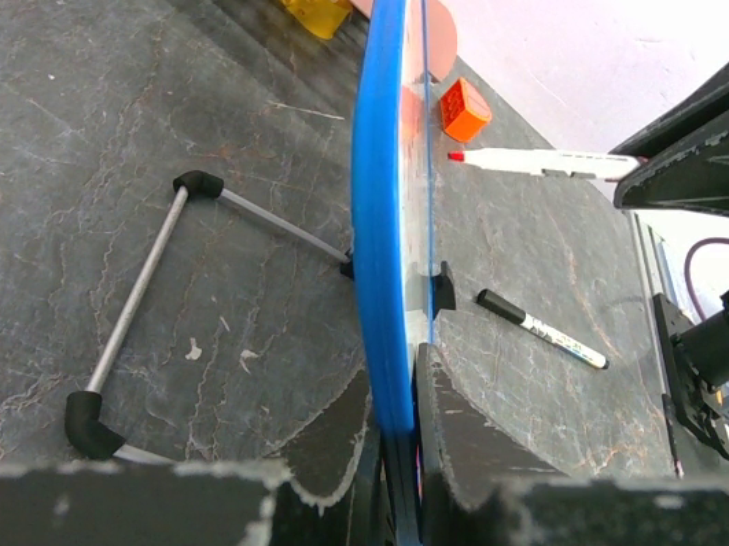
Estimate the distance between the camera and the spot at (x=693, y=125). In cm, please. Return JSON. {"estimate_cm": 22.4}
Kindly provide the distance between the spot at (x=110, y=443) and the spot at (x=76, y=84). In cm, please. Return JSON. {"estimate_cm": 18.6}
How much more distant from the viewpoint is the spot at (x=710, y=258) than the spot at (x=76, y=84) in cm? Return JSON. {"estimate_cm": 54.0}
